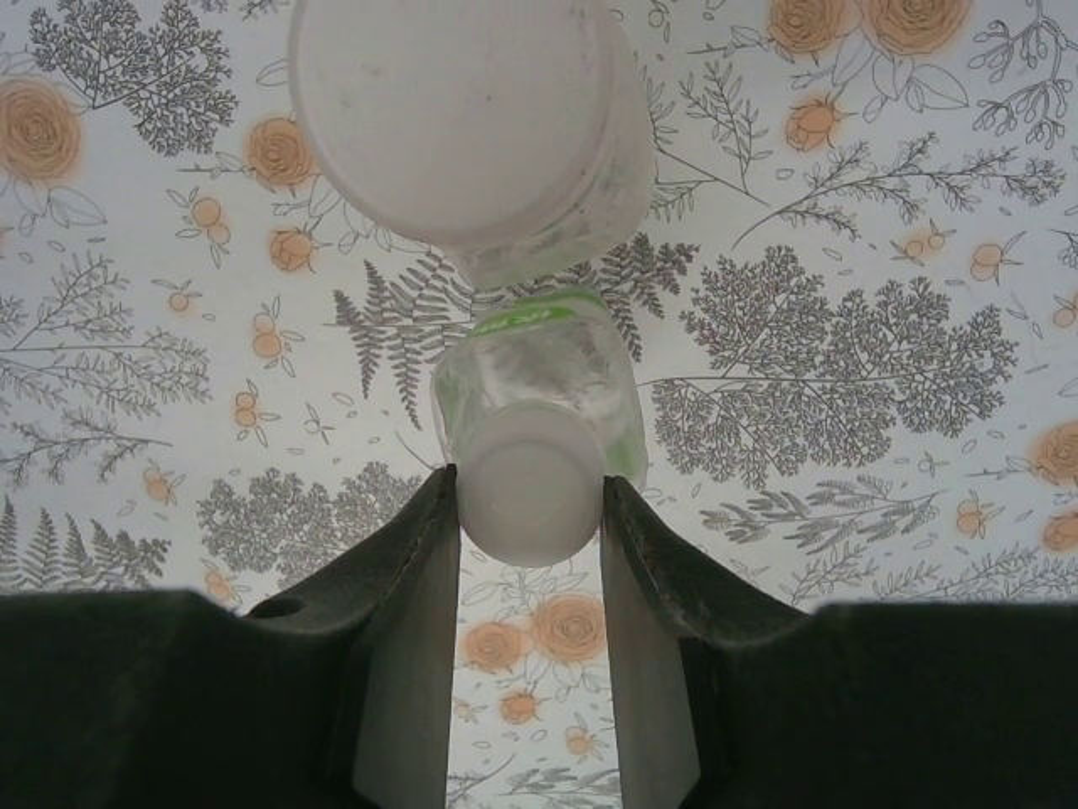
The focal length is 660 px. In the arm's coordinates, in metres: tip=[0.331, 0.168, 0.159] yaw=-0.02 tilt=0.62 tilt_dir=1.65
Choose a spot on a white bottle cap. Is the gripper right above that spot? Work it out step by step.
White bottle cap: at (528, 514)
Where the gripper would land: (534, 487)
Gap right in the picture ≈ -0.001 m
Gap up in the picture ≈ -0.003 m
Picture right, in the arm's axes = (cos(yaw), sin(yaw)) = (cos(-0.02), sin(-0.02)) = (1.000, -0.020)
Picture up, in the arm's axes = (-sin(yaw), cos(yaw)) = (0.020, 1.000)
Move = gap right × picture right + gap up × picture up = -0.001 × (1.000, -0.020) + (-0.003) × (0.020, 1.000) = (-0.001, -0.003) m
Goal = tip + move = (0.331, 0.168) + (-0.001, -0.003) = (0.330, 0.165) m
Length of the move = √((-0.001)² + (-0.003)²) = 0.003 m
Lined up (within 0.02 m)? 0.003 < 0.02, so yes
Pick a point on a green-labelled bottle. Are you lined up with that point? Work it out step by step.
Green-labelled bottle: at (541, 385)
Where the gripper would land: (534, 487)
Gap right in the picture ≈ -0.001 m
Gap up in the picture ≈ 0.016 m
Picture right, in the arm's axes = (cos(yaw), sin(yaw)) = (cos(-0.02), sin(-0.02)) = (1.000, -0.020)
Picture up, in the arm's axes = (-sin(yaw), cos(yaw)) = (0.020, 1.000)
Move = gap right × picture right + gap up × picture up = -0.001 × (1.000, -0.020) + 0.016 × (0.020, 1.000) = (-0.001, 0.016) m
Goal = tip + move = (0.331, 0.168) + (-0.001, 0.016) = (0.330, 0.184) m
Length of the move = √((-0.001)² + 0.016²) = 0.016 m
Lined up (within 0.02 m)? 0.016 < 0.02, so yes
